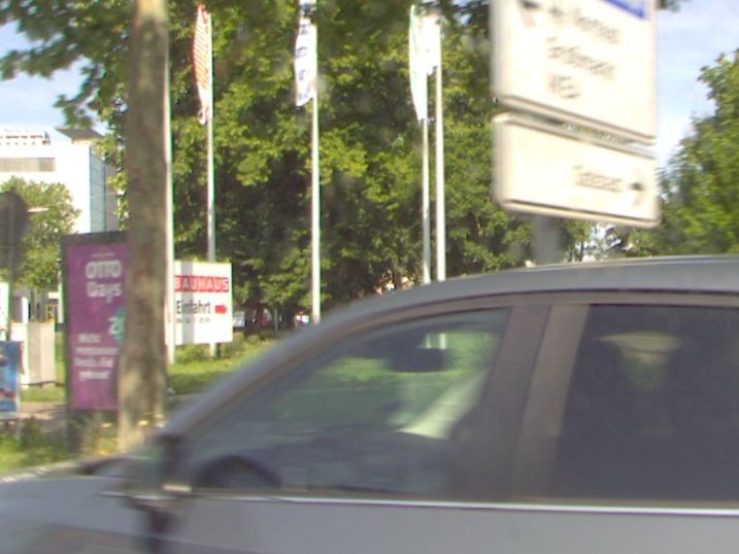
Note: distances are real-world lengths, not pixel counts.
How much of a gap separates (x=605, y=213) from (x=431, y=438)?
125 inches

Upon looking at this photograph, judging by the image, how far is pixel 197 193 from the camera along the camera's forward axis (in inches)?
2063

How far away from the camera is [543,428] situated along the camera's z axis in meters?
1.93

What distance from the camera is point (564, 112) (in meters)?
6.00

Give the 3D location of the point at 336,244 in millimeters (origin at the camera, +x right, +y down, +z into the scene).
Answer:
(-1410, -1412, 46435)

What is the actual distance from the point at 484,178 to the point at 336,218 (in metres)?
10.4

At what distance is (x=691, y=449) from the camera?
265cm

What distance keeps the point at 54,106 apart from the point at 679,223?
8240mm

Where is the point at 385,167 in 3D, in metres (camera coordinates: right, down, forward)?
(0.84, -4.66, 45.18)

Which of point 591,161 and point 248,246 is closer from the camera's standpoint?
point 591,161

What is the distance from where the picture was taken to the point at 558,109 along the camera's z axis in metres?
5.97

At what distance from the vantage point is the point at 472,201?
3864cm

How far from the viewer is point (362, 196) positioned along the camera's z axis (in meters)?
46.9

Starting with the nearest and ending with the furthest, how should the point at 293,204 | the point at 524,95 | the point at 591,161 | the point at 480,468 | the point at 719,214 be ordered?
1. the point at 480,468
2. the point at 524,95
3. the point at 591,161
4. the point at 719,214
5. the point at 293,204

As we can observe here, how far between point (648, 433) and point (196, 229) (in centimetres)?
5018

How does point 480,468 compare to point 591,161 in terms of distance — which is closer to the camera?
point 480,468

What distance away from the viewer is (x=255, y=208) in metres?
55.9

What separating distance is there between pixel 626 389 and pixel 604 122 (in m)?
4.60

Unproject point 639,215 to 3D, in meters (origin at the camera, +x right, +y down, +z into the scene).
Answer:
(1.86, -0.40, 6.86)

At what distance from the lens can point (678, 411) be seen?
2689 millimetres

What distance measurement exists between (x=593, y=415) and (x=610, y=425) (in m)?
0.05

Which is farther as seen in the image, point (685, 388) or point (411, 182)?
point (411, 182)

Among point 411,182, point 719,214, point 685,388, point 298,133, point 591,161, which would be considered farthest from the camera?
point 298,133
